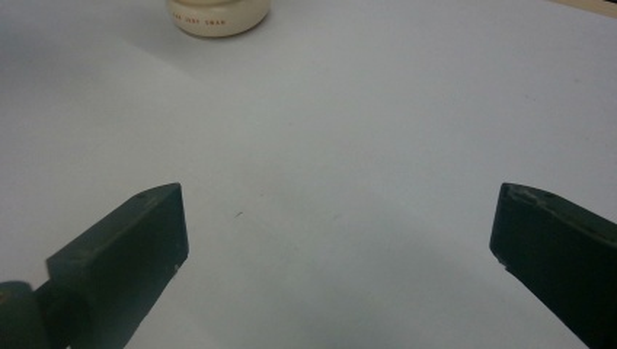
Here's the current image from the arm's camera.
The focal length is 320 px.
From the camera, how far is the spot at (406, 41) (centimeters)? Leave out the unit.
29.8

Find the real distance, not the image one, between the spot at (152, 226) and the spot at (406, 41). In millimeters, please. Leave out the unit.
294

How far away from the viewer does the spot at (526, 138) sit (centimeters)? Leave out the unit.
22.6

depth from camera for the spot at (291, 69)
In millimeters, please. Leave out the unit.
277

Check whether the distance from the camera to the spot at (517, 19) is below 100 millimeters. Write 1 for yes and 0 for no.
0

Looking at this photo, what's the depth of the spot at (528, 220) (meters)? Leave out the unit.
0.076

